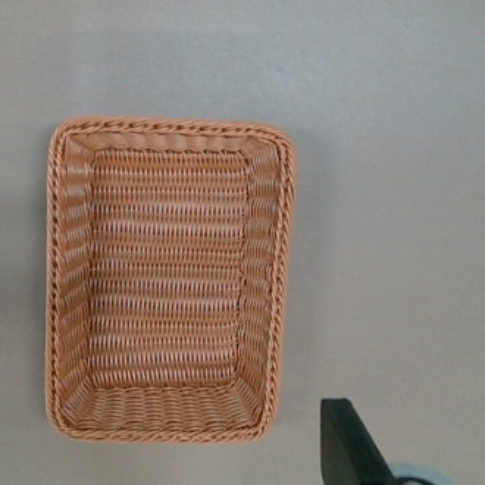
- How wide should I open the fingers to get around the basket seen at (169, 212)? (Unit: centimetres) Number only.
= 24
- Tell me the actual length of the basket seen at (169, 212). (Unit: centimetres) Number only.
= 34
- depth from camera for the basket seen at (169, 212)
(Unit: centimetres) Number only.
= 63
